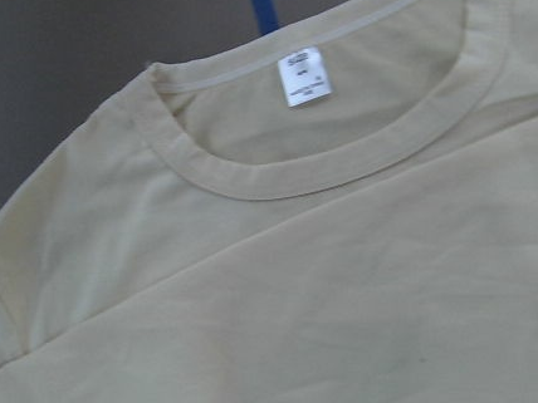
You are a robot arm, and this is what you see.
Before I do anything, I need to know how wide the neck label located at (x=304, y=75) is. Answer in a sentence.
It's about 2.1 cm across.
Camera distance of the neck label located at (x=304, y=75)? Tell me briefly.
Looks like 28.6 cm.
